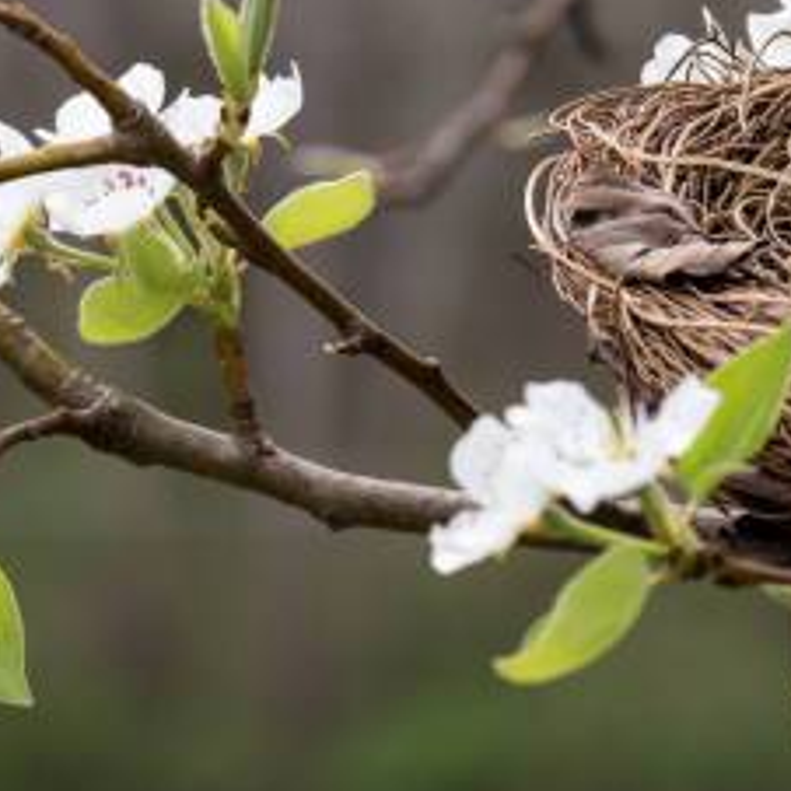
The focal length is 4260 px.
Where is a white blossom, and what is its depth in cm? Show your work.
Pixel: (558, 463)
Opposite edges: (432, 533), (715, 393)
Apparent span = sqrt((715 - 432)^2 + (533 - 393)^2) = 316 px
Physical span ≈ 3.0 cm
Distance = focal length * physical span / apparent span = 4260 * 3.0 / 316 = 40.4 cm
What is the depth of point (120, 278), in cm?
46.0
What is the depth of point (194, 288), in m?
0.456
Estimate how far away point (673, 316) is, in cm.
50.4
